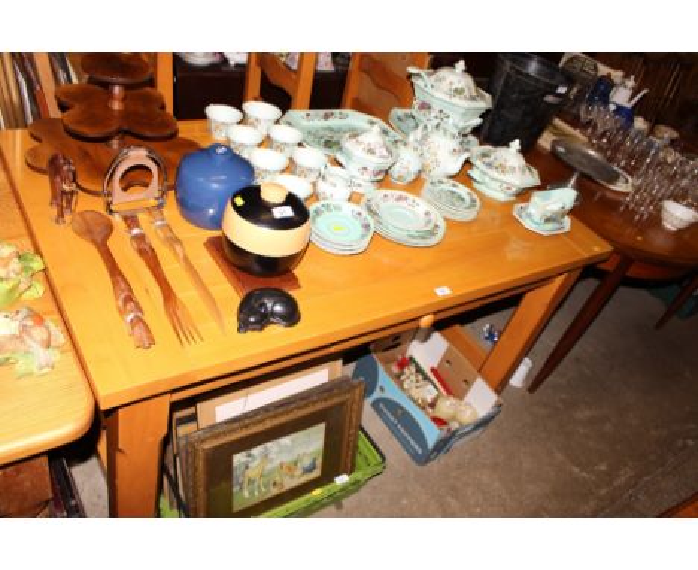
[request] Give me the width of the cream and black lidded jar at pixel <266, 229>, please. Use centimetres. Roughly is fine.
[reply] approximately 18 cm
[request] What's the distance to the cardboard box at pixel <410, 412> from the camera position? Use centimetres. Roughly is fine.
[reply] approximately 212 cm
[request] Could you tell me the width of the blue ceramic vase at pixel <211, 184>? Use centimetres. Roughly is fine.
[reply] approximately 17 cm
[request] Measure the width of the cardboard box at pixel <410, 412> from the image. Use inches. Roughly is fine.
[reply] approximately 16 in
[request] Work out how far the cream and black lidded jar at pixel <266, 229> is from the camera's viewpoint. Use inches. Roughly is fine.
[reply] approximately 55 in
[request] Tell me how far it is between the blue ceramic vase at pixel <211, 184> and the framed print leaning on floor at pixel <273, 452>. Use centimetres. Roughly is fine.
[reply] approximately 66 cm
